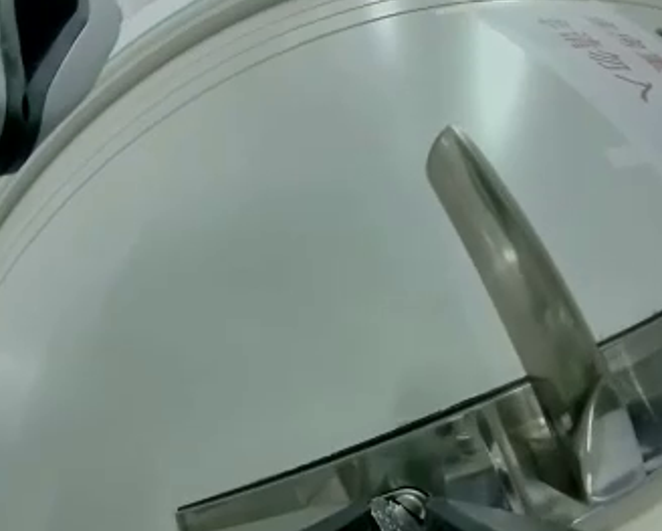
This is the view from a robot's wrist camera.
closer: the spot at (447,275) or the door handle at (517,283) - The door handle at (517,283)
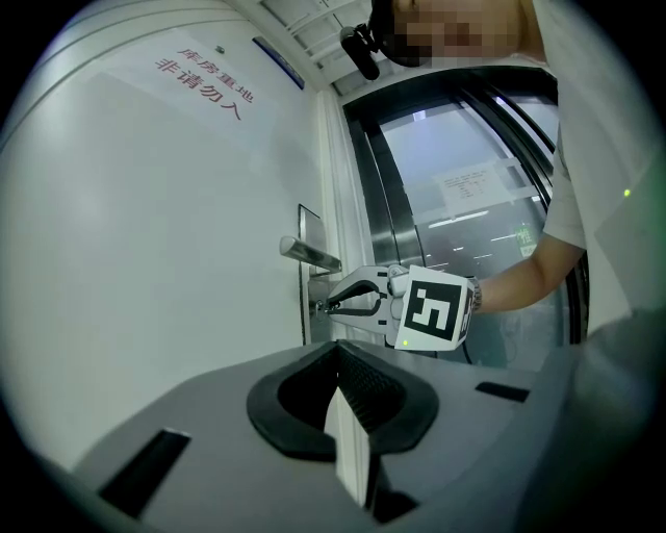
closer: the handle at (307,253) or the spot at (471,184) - The handle at (307,253)
